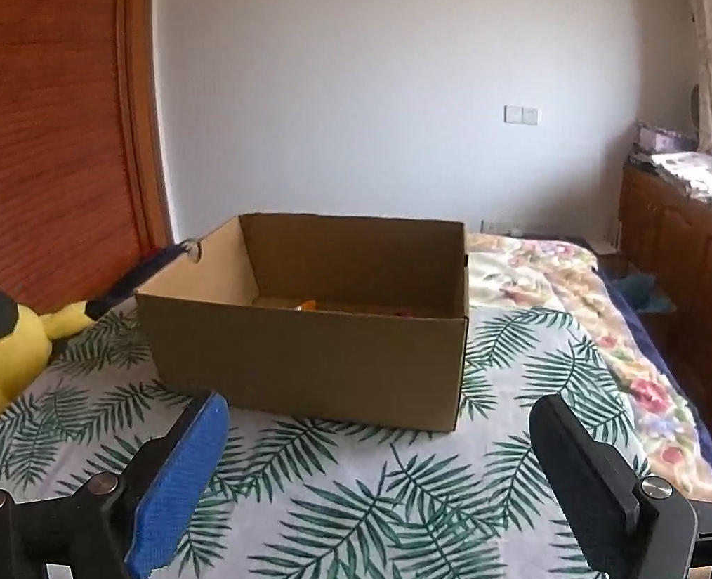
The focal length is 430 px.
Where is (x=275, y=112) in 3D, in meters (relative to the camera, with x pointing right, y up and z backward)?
(-0.419, 0.900, -2.054)

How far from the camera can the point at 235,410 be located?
0.405 meters

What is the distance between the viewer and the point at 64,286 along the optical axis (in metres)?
0.981

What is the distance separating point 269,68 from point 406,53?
2.250 feet

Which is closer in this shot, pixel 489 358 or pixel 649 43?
pixel 489 358

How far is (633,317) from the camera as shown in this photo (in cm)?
99.7

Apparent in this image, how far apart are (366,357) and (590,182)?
2.095 meters

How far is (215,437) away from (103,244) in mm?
1277

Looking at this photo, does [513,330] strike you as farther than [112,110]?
No

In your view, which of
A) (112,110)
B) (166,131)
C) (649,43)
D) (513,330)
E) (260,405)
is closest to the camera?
(260,405)

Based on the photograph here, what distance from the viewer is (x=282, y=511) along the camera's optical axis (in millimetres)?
298

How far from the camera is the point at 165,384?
423mm

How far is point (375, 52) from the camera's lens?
1.851m

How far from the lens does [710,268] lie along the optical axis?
1166mm

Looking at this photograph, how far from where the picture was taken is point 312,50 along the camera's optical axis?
6.195 ft

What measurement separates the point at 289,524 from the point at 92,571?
270 mm

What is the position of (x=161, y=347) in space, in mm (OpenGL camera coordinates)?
(-191, -57, -393)
